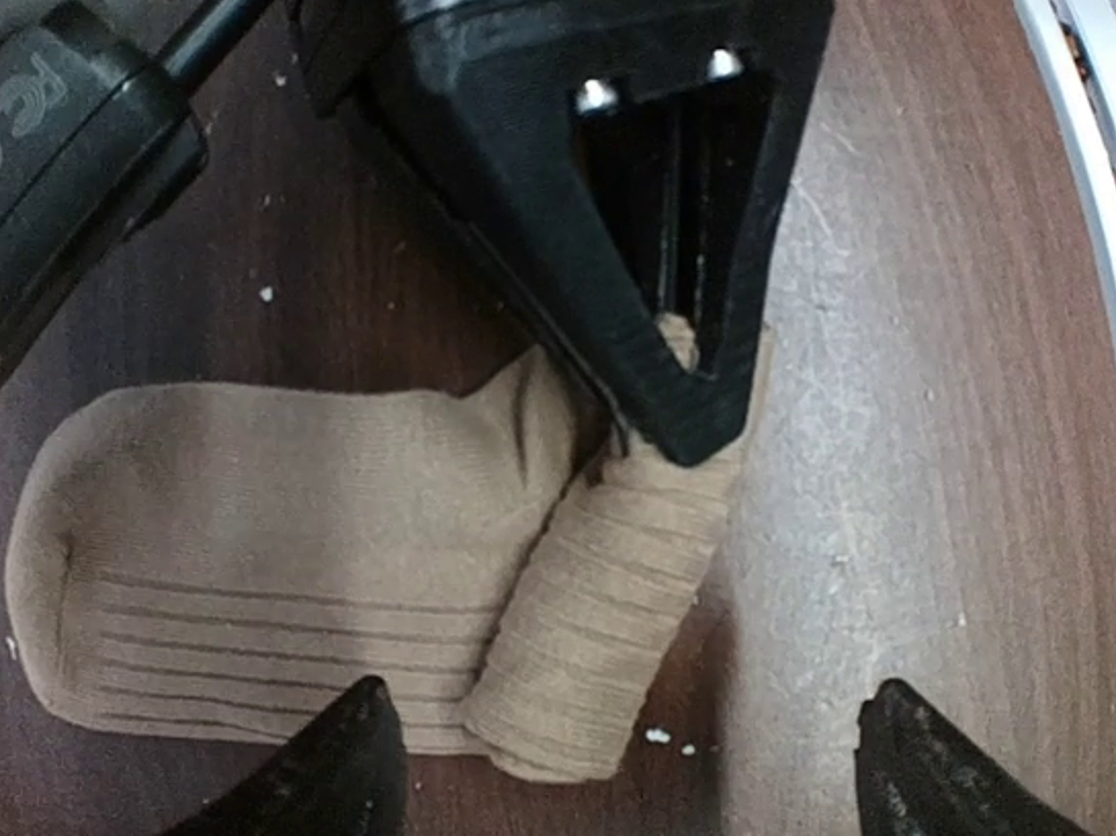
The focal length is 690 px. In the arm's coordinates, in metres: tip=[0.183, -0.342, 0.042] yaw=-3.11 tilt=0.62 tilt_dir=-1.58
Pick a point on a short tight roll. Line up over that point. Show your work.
Short tight roll: pixel (607, 611)
Spot straight below the gripper: (628, 696)
Offset right in the picture ≈ -0.004 m
Offset up in the picture ≈ 0.015 m
Picture right, in the arm's axes = (cos(yaw), sin(yaw)) = (cos(-3.11), sin(-3.11)) = (-1.000, -0.032)
Picture up, in the arm's axes = (-sin(yaw), cos(yaw)) = (0.032, -1.000)
Move = offset right × picture right + offset up × picture up = -0.004 × (-1.000, -0.032) + 0.015 × (0.032, -1.000) = (0.004, -0.015) m
New position = tip + move = (0.183, -0.342) + (0.004, -0.015) = (0.187, -0.357) m
Distance to move = √(0.004² + (-0.015)²) = 0.016 m
Already lined up (within 0.02 m)? 0.016 < 0.02, so yes
